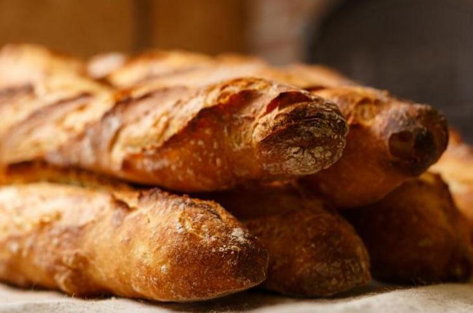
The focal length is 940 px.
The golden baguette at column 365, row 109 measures 3 inches across.
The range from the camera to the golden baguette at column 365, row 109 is 23 inches.
